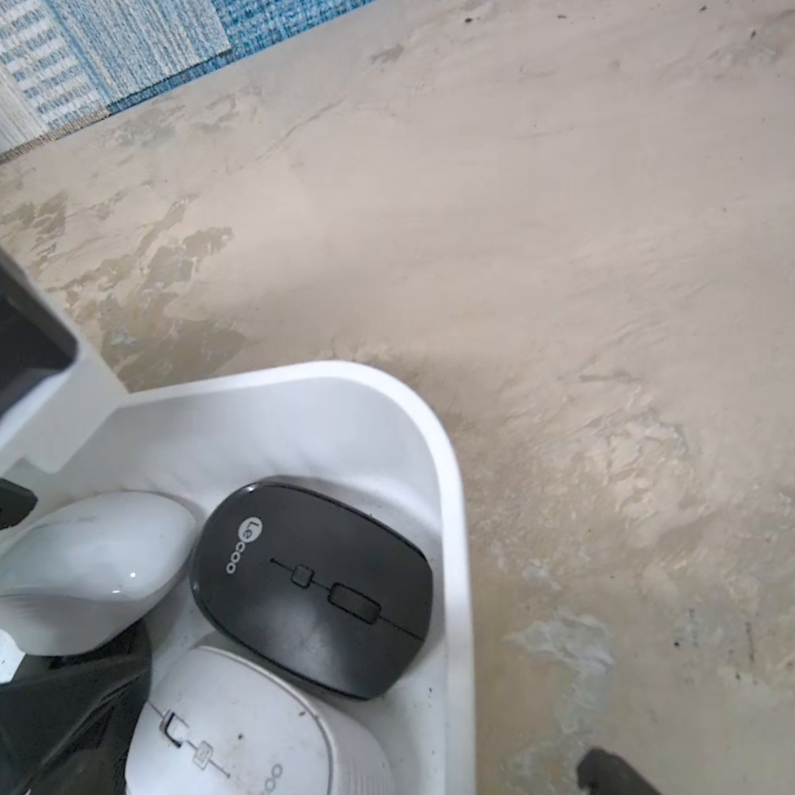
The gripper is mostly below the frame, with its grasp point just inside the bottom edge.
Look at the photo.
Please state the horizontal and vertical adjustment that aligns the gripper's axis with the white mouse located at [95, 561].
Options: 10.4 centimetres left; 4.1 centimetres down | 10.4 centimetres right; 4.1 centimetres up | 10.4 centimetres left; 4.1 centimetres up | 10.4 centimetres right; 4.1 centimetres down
10.4 centimetres left; 4.1 centimetres down
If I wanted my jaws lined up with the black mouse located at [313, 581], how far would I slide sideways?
1.2 centimetres left
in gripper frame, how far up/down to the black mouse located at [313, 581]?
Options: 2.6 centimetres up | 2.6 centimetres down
2.6 centimetres down
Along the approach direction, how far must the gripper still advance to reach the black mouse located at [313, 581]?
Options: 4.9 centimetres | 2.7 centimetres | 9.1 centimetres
9.1 centimetres
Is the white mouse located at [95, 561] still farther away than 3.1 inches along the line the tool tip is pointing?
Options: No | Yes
Yes
